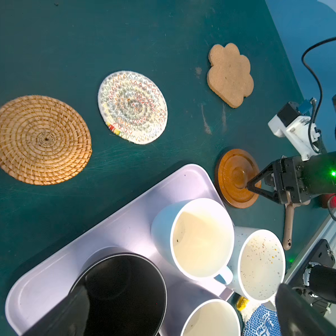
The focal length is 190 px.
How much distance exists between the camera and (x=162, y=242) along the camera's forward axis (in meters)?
0.214

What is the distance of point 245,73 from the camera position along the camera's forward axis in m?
0.404

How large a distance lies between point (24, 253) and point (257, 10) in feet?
2.045

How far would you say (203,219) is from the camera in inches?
9.44

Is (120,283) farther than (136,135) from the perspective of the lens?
No

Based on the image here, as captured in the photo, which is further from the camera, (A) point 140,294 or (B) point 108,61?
(B) point 108,61

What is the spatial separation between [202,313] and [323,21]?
61.2 centimetres

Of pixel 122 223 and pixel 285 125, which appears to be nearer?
pixel 122 223

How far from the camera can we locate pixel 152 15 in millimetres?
342

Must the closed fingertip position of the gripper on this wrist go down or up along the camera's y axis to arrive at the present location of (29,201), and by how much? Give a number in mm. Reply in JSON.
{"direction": "up", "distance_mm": 21}

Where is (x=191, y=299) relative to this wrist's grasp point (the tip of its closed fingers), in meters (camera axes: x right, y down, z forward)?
(0.024, 0.096, 0.134)

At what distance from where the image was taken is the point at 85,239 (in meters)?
0.245

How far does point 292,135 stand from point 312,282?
31.0 centimetres

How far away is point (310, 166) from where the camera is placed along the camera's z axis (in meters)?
0.266

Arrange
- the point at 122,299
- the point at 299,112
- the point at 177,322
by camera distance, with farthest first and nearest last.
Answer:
the point at 299,112, the point at 122,299, the point at 177,322

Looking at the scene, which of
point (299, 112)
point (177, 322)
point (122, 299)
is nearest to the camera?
point (177, 322)

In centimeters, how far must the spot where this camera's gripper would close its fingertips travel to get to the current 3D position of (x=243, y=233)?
18.4

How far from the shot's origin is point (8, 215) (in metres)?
0.226

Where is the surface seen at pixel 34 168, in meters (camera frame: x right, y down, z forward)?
(-0.160, 0.002, 0.240)

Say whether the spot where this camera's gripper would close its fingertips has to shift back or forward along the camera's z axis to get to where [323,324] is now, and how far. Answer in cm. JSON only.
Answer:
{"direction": "back", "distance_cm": 3.1}

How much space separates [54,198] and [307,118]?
0.372 metres

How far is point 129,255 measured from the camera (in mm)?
174

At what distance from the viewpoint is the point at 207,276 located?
0.194 m

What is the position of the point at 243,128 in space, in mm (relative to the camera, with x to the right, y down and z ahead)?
(157, -73, 386)

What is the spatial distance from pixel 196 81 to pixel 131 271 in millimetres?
312

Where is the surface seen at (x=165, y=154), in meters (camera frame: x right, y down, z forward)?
(-0.003, -0.018, 0.311)

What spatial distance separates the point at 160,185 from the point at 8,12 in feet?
0.905
